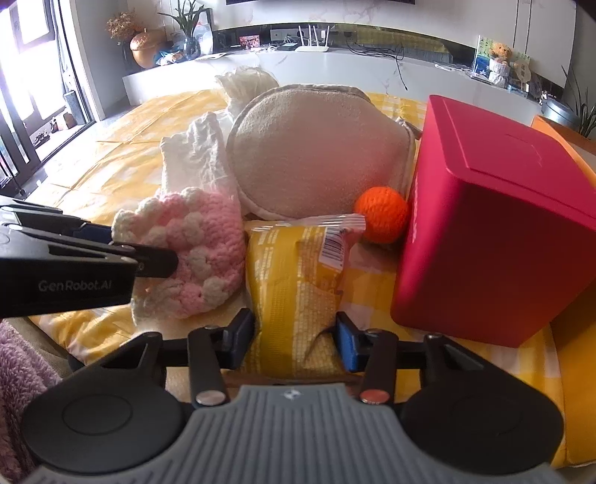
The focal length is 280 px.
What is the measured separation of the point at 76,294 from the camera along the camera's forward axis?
7.5cm

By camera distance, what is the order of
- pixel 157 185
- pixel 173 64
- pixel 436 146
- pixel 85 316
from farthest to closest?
pixel 173 64 → pixel 157 185 → pixel 85 316 → pixel 436 146

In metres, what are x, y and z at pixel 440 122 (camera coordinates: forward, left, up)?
(0.120, -0.076, 0.067)

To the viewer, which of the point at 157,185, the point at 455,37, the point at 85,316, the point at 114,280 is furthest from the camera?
the point at 455,37

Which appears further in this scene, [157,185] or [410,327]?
[157,185]

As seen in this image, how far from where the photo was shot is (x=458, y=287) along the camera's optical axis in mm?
128

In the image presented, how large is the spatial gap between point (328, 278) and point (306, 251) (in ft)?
0.06

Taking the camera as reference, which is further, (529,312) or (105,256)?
(529,312)

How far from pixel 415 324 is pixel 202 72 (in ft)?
6.83

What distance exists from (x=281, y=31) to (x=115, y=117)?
1.55m

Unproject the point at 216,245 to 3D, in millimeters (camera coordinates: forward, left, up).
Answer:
(175, 51, 4)

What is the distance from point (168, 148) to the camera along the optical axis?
0.661 ft

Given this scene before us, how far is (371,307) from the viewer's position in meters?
0.18

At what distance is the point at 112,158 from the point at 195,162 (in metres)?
0.29

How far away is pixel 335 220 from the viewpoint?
0.18 meters

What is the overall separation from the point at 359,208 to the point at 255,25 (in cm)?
204.9

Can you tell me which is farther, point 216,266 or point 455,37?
point 455,37

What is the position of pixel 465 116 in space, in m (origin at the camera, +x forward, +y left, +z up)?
(0.127, -0.100, 0.078)

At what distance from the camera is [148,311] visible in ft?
0.51

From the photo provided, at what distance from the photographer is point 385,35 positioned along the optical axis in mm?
1301

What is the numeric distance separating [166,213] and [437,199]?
0.500 ft

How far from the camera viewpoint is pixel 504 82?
108.4 centimetres

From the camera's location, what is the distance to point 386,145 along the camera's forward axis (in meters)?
0.21
